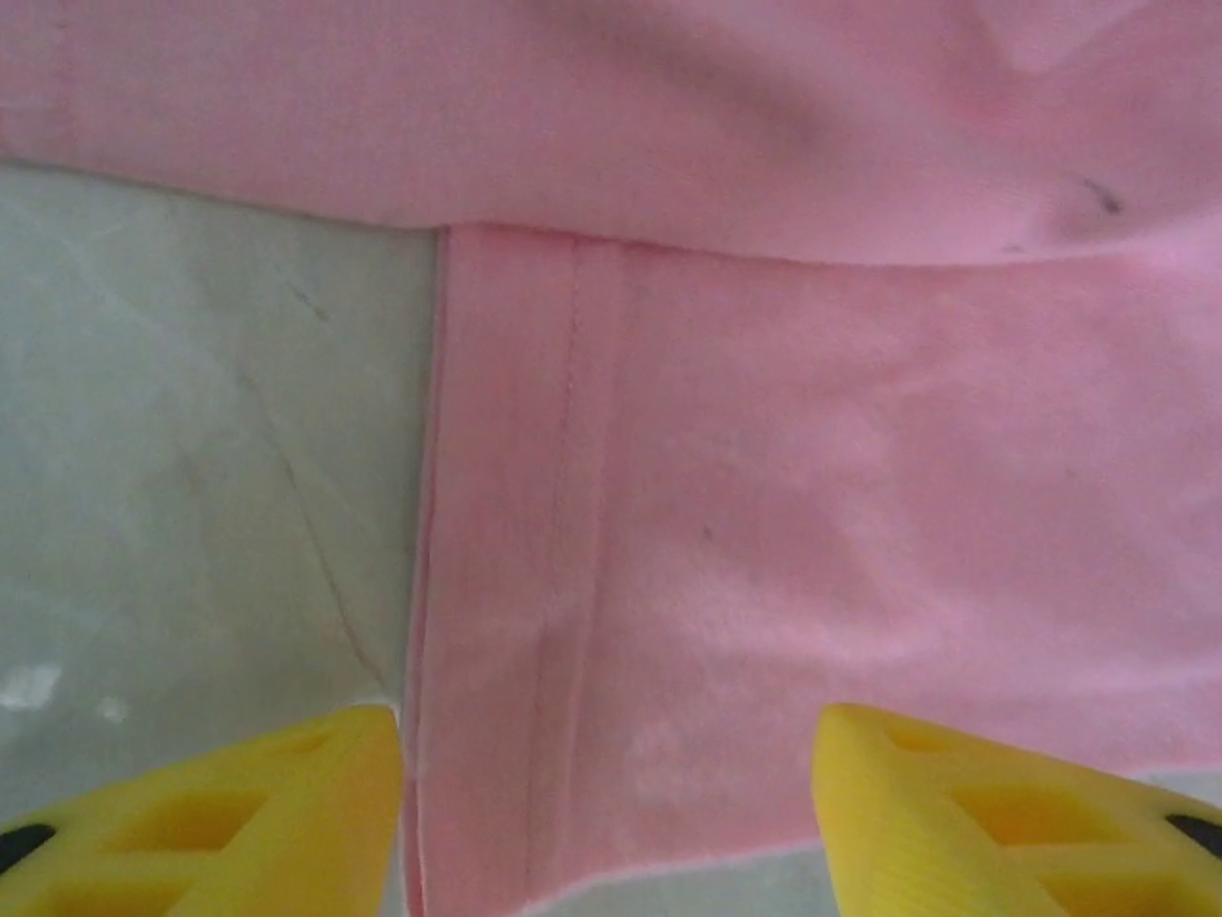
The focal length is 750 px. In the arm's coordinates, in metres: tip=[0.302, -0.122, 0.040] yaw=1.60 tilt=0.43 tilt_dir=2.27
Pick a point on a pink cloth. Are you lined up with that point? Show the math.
Pink cloth: pixel (739, 495)
Going straight down, the gripper lands at: (557, 671)
Gap right in the picture ≈ 0.029 m
Gap up in the picture ≈ 0.025 m
Picture right, in the arm's axes = (cos(yaw), sin(yaw)) = (cos(1.60), sin(1.60)) = (-0.029, 1.000)
Picture up, in the arm's axes = (-sin(yaw), cos(yaw)) = (-1.000, -0.029)
Move = gap right × picture right + gap up × picture up = 0.029 × (-0.029, 1.000) + 0.025 × (-1.000, -0.029) = (-0.026, 0.028) m
Goal = tip + move = (0.302, -0.122) + (-0.026, 0.028) = (0.276, -0.094) m
Length of the move = √((-0.026)² + 0.028²) = 0.038 m
Lined up (within 0.02 m)? 0.038 ≥ 0.02, so no
